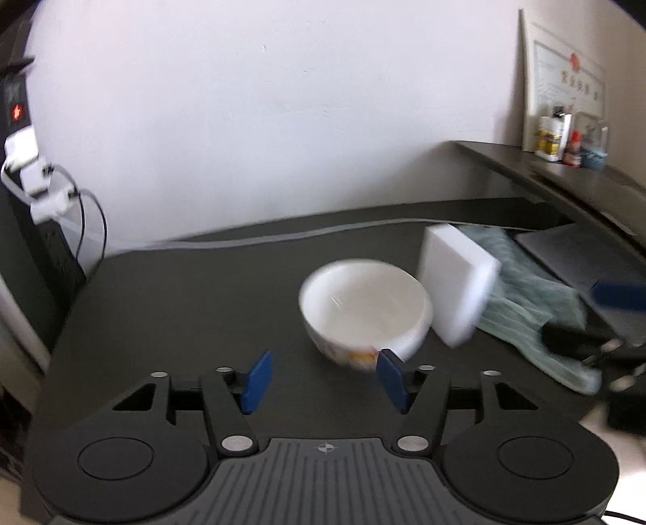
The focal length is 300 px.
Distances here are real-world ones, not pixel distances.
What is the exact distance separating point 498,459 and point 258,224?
0.58m

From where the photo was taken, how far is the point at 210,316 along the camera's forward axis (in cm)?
39.4

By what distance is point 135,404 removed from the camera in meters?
0.08

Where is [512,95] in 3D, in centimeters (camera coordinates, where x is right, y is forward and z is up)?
(40.0, 48.6, 40.5)

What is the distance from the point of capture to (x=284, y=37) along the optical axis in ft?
1.18

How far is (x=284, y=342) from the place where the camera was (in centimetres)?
36.2

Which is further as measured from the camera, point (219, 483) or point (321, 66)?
point (321, 66)

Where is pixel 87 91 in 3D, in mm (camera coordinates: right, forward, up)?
(-362, 313, 303)

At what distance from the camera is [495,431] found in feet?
0.20

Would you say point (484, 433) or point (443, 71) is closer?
point (484, 433)

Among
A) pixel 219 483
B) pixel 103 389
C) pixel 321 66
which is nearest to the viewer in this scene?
pixel 219 483

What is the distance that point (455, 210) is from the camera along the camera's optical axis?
2.061ft

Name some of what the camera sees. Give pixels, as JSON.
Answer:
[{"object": "white ceramic bowl", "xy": [365, 309]}]

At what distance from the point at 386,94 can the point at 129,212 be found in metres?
0.50

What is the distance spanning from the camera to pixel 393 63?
0.42 m

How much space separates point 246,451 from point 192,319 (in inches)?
14.23

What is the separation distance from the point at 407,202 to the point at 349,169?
0.522 ft

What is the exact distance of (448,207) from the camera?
0.64m
